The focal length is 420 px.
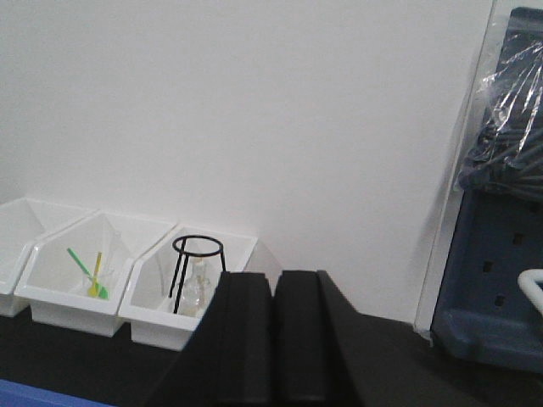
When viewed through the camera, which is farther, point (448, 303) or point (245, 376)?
point (448, 303)

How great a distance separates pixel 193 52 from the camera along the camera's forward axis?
2.364ft

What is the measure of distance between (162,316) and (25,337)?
202 mm

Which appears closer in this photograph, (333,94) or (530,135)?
(530,135)

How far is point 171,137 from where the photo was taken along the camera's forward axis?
764 mm

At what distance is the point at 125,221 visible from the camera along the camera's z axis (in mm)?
807

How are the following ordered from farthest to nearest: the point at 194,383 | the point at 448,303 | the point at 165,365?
1. the point at 448,303
2. the point at 165,365
3. the point at 194,383

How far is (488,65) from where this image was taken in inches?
25.71

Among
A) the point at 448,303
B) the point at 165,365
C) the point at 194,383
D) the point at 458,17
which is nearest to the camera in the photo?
the point at 194,383

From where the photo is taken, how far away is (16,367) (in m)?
0.54

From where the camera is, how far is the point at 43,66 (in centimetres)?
76.3

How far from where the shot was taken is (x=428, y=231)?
0.74 metres

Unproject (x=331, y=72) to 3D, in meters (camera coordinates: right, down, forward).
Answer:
(0.103, -0.200, 0.699)

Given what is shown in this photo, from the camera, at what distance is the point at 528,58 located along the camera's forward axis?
62.0 cm

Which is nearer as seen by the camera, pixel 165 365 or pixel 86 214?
pixel 165 365

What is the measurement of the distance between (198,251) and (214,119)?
0.765 feet

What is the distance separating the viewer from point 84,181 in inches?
31.82

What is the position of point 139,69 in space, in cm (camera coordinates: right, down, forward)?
(-22.8, -21.5, 74.1)

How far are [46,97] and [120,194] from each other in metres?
0.22

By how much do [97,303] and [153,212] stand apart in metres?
0.24

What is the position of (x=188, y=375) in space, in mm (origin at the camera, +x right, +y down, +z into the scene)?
(-14, 33, 76)

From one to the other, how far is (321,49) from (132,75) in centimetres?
33.2

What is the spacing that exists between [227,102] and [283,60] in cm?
12.0
